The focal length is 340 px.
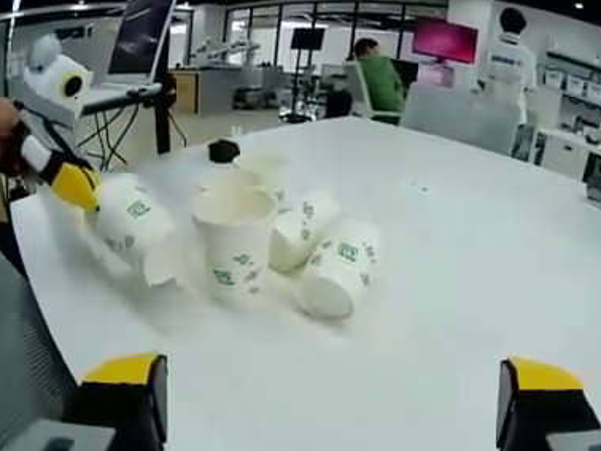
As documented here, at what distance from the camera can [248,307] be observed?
0.29 meters

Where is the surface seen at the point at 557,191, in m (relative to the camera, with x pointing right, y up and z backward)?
(0.686, 0.079, -0.708)

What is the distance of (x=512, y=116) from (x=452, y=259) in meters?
0.91

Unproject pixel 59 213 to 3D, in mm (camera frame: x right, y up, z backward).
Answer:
(-356, 9, -403)

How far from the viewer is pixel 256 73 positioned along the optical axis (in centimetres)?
464.8

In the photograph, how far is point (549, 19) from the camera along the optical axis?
3.16 m

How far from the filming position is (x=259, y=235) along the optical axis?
0.27 metres

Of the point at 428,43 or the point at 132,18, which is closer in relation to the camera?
the point at 132,18

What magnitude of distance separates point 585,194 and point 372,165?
2.187 feet

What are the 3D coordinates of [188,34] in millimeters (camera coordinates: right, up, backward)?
(-1962, 3155, -4768)

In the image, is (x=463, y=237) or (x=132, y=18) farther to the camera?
(x=132, y=18)

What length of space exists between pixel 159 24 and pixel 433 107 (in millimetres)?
1003

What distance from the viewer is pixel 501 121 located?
99.5cm

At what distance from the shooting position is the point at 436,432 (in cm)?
18.4

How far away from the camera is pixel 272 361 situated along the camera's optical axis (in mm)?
242

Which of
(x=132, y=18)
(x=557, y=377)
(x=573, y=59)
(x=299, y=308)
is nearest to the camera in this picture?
(x=557, y=377)

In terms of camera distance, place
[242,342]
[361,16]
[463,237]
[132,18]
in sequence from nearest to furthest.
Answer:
[242,342] < [463,237] < [132,18] < [361,16]

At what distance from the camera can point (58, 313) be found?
24.5cm

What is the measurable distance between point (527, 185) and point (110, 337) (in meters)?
0.90

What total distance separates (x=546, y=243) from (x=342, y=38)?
5.24 meters

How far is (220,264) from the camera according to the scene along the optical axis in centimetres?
27.3

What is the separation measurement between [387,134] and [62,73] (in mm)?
998
